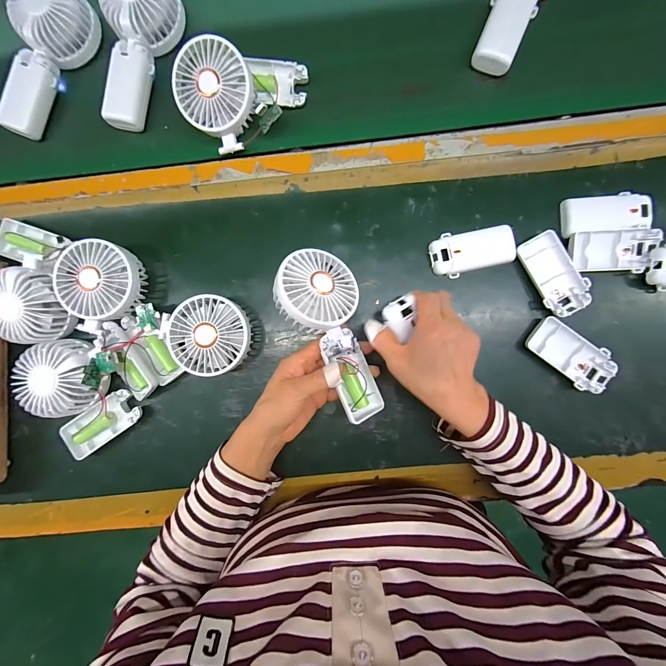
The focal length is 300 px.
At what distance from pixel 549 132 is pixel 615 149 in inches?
3.14

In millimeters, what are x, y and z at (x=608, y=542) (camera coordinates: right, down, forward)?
(234, 178, 255)

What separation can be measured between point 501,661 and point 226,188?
1.531 ft

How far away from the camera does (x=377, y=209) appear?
35.6cm

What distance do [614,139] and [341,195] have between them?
32.2 cm

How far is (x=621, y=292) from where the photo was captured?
35.1cm

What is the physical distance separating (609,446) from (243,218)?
50.6cm

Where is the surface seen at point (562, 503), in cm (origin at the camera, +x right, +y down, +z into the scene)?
(20.3, 15.1, 26.6)

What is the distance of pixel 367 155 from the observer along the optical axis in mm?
357

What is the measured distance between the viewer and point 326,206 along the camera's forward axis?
1.180 ft

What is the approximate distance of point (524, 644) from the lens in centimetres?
17.9

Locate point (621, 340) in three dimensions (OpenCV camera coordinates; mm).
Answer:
(338, 9, 351)

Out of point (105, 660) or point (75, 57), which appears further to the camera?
point (75, 57)

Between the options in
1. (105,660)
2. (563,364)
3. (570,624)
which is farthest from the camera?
(563,364)

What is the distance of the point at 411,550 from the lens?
0.775 feet

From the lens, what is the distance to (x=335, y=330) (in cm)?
31.1

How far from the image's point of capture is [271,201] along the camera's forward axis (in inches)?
14.24

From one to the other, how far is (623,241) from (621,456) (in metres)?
0.245

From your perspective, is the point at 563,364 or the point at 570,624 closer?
the point at 570,624

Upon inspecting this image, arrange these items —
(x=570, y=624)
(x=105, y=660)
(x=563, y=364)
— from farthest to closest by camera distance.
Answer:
(x=563, y=364), (x=105, y=660), (x=570, y=624)

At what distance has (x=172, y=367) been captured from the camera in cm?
35.1

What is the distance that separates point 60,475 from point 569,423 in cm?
61.5

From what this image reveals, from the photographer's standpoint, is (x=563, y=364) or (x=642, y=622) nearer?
(x=642, y=622)
